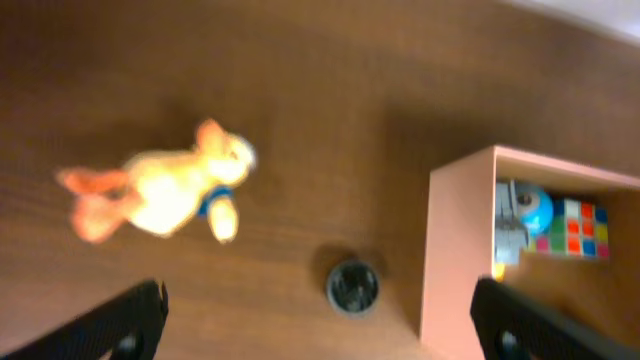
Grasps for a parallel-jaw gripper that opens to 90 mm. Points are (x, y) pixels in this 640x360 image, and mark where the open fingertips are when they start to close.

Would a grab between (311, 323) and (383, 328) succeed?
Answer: No

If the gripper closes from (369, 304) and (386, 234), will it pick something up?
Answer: No

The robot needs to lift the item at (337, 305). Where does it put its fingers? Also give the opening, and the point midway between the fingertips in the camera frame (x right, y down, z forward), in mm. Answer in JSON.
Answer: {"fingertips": [[340, 324], [360, 251]], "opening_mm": 73, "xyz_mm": [28, 106, 323]}

